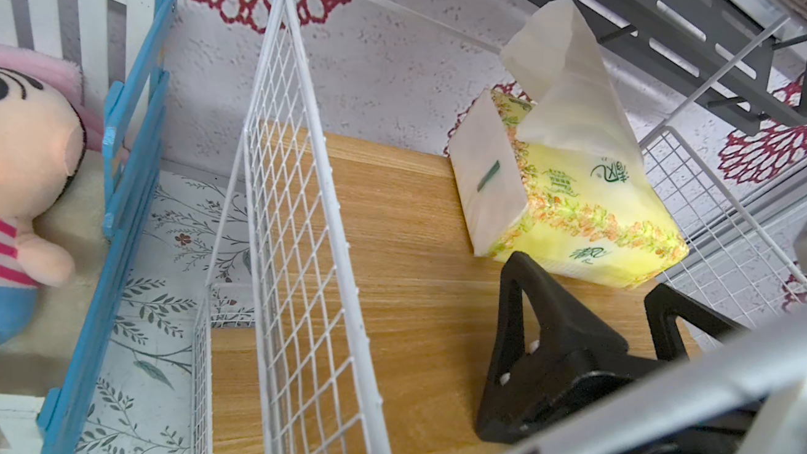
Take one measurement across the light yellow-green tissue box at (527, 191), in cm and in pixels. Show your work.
Real span ≈ 15.3 cm
Endpoints: (449, 149), (666, 268)
Span in pixels = √((666 - 449)² + (268 - 149)²) = 247 px
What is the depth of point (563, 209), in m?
0.209
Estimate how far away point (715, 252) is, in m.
0.731
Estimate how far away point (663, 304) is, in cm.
22.5
